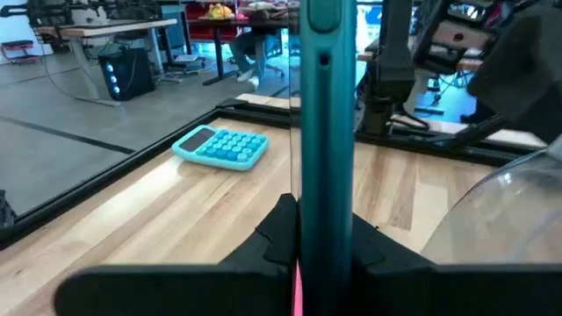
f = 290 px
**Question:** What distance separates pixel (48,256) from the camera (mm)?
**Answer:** ~340mm

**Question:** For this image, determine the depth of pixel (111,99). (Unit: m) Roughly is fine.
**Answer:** ~3.60m

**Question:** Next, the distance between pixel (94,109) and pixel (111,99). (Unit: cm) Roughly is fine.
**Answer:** ~35cm

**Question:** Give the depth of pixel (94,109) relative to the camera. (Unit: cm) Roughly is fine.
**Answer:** ~330cm

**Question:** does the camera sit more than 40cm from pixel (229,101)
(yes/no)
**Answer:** Yes

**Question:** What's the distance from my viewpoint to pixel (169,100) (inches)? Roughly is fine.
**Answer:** ~138in

